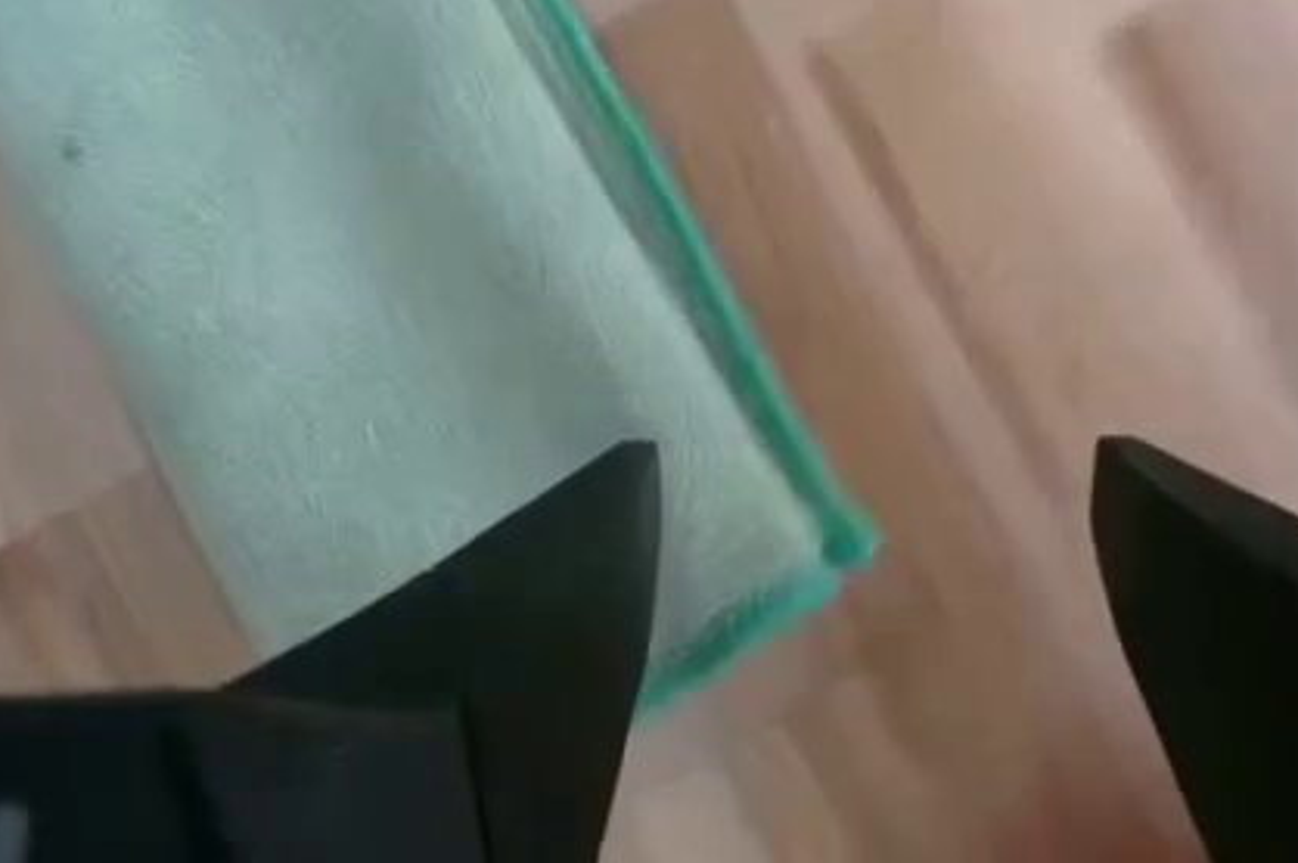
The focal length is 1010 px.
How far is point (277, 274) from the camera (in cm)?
17.4
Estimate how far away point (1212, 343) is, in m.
0.178
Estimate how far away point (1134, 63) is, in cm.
18.2
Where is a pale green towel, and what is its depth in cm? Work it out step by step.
Location: (237, 7)
Endpoints: (84, 303), (576, 25)
Size in pixels = sqrt((576 - 84)^2 + (303 - 25)^2) = 565 px
True size ≈ 9.8 cm
Depth = focal length * true size / size in pixels = 1010 * 9.8 / 565 = 17.5 cm
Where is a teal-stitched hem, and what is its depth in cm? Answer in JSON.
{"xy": [777, 606], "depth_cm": 17.2}
